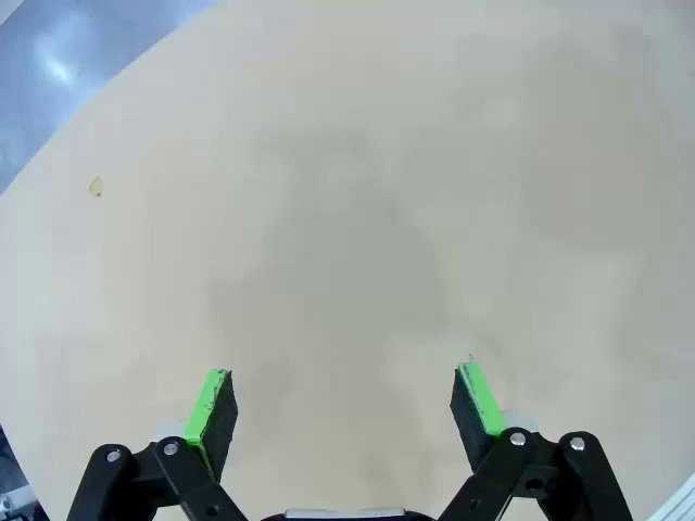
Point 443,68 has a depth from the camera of 0.270m.
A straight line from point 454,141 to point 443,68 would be 0.064m long.
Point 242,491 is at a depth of 0.248m.
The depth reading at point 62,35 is 1.461m.
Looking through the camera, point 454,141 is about 0.262m away.
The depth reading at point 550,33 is 0.266m.
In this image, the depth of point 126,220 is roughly 0.281m.
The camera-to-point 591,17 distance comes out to 0.264m.
